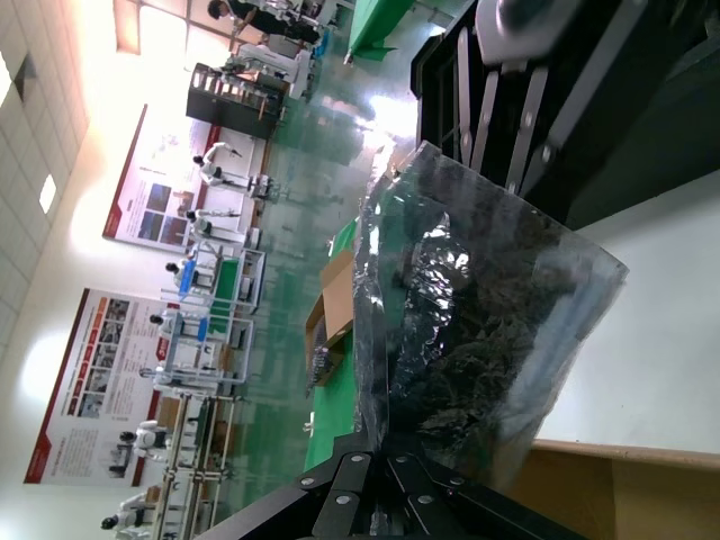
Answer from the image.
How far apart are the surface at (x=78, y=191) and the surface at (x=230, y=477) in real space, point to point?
4.93 m
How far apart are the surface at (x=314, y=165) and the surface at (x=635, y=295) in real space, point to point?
4.96 m
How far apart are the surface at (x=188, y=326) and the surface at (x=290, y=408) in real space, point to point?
2.73 m
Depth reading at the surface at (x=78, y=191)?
6.88 m
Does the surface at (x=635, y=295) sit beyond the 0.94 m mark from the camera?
no
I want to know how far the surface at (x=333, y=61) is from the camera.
5.48 m
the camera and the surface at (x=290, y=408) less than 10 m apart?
yes
